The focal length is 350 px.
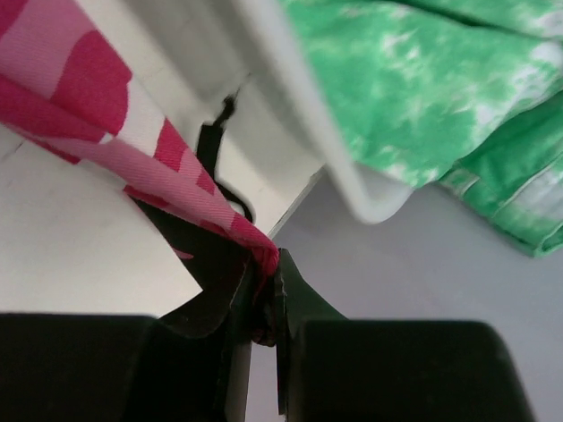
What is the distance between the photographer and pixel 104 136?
0.11m

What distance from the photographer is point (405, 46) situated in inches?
9.28

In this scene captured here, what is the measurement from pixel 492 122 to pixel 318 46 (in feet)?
0.46

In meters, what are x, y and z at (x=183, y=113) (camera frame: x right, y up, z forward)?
(-0.062, 0.062, 0.223)

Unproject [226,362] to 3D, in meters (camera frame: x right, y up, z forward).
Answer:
(-0.013, -0.034, 0.079)

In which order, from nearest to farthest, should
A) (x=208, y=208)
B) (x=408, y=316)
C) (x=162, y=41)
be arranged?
(x=208, y=208) < (x=162, y=41) < (x=408, y=316)

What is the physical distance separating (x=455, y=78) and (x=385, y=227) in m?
0.14

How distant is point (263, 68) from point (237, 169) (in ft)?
0.24

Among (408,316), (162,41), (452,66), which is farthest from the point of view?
(408,316)

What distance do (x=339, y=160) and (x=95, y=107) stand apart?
11.1 centimetres

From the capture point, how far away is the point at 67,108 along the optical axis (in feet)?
0.34

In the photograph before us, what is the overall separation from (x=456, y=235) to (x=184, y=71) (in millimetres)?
251

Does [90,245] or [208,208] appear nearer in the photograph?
[208,208]

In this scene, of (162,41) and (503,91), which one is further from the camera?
(503,91)

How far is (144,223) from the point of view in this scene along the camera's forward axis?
233 millimetres

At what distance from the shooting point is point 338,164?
0.583 ft

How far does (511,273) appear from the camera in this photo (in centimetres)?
26.6

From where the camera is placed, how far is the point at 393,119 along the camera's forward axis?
24.6 centimetres

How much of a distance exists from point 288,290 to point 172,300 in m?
0.20

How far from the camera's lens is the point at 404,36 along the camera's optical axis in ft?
0.77

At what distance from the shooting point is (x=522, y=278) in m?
0.26

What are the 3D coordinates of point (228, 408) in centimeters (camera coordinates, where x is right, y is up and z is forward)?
(-1.2, -4.7, 8.1)

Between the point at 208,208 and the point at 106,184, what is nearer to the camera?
the point at 208,208
